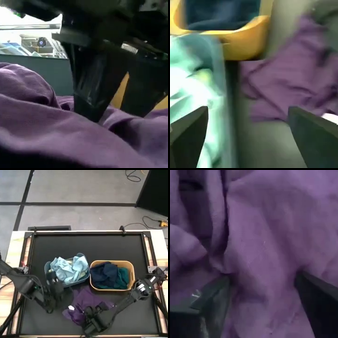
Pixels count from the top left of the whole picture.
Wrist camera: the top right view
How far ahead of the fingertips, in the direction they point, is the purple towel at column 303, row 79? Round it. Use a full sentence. The axial distance from the jaws to the purple towel at column 303, row 79 is 18 cm.
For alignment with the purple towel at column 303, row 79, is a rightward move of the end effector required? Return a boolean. true
